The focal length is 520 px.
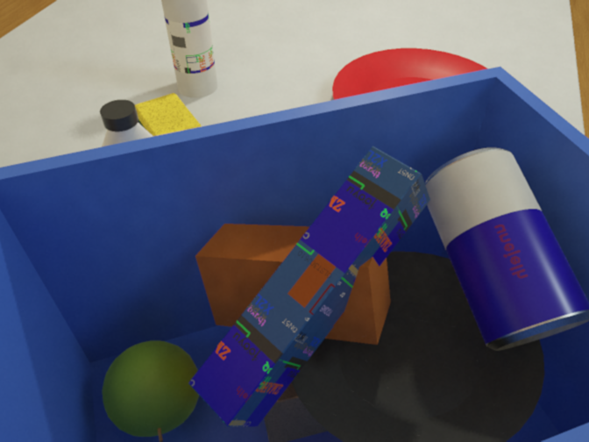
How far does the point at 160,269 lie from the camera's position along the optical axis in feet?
1.348

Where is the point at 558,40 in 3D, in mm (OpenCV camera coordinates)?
(451, -307, 882)

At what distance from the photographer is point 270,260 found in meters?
0.336

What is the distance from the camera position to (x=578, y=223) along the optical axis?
0.344m

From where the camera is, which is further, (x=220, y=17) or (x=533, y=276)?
(x=220, y=17)

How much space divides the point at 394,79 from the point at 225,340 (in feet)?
1.941

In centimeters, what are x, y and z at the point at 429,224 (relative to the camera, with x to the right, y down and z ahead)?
(12.9, 0.3, 49.1)

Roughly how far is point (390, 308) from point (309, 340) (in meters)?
0.109

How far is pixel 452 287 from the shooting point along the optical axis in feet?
1.325

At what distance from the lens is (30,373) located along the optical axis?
30.4cm

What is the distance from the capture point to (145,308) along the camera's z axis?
43.7 centimetres

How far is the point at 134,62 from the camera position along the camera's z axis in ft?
2.751

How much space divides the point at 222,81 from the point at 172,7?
5.84 inches

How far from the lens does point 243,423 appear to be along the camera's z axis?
0.311m

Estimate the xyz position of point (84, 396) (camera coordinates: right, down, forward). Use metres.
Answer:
(-0.169, 0.141, 0.415)

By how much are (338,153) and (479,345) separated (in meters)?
0.173

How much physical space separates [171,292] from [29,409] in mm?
160

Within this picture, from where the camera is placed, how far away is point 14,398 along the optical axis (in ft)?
0.887

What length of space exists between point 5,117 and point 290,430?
0.610m
